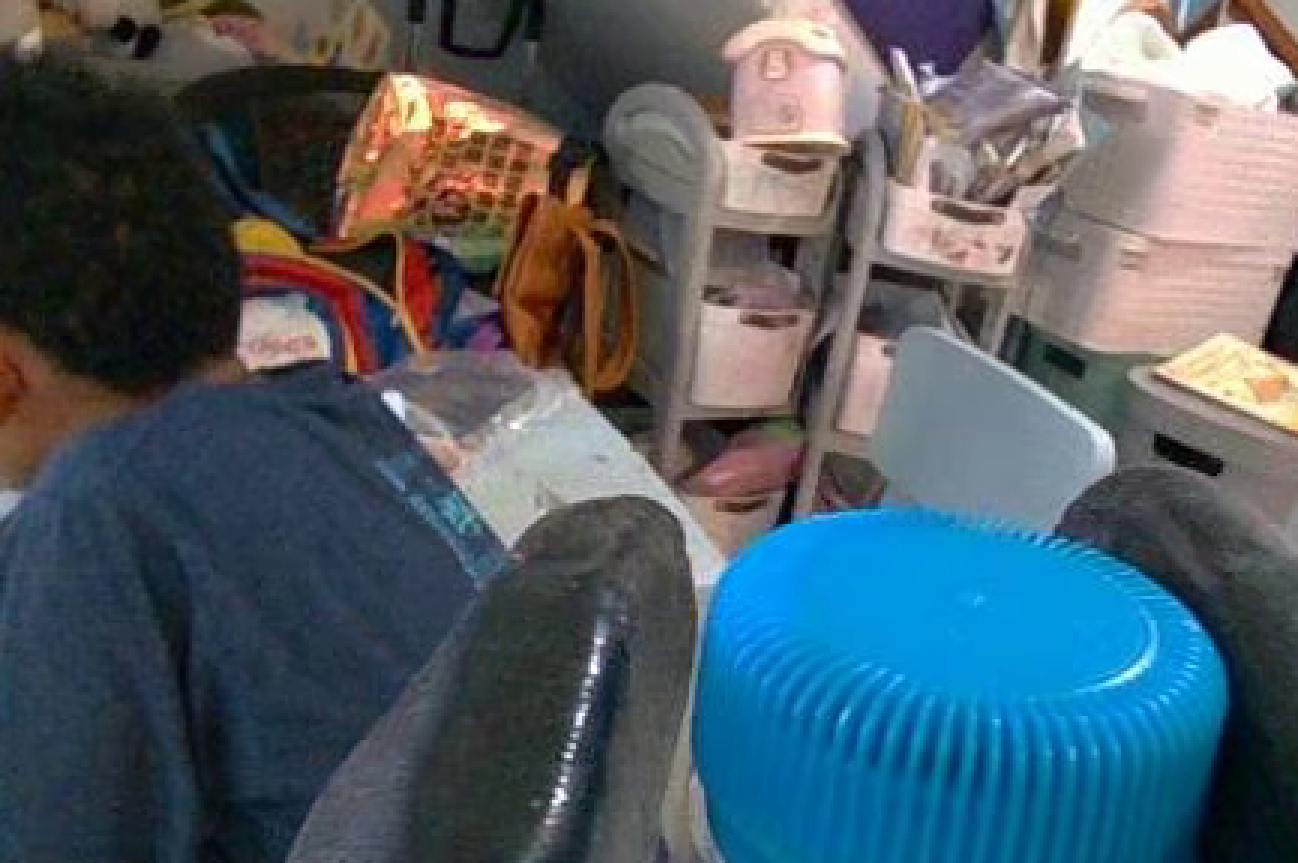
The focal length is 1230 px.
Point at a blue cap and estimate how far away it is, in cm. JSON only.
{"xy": [960, 732], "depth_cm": 6.6}
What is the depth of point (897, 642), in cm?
7.3
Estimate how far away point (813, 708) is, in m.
0.069
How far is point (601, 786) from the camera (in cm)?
6.4
